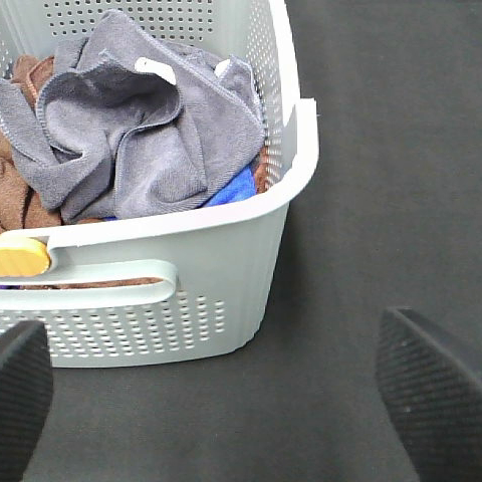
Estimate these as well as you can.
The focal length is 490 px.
### Relative to the gripper's fingertips, which is farther away, the grey perforated basket at [221, 260] or the small white tag?
The small white tag.

### Consider the grey perforated basket at [221, 260]. Is the greyish-purple towel at [135, 127] to its right or its left in the image?
Left.

### Does sliding the grey perforated basket at [221, 260] across to the greyish-purple towel at [135, 127] bring it closer to the camera or take it farther from the camera?
Farther.

### In the image, should the grey perforated basket at [221, 260] move up or down to reach the greyish-purple towel at [135, 127]?
Up.

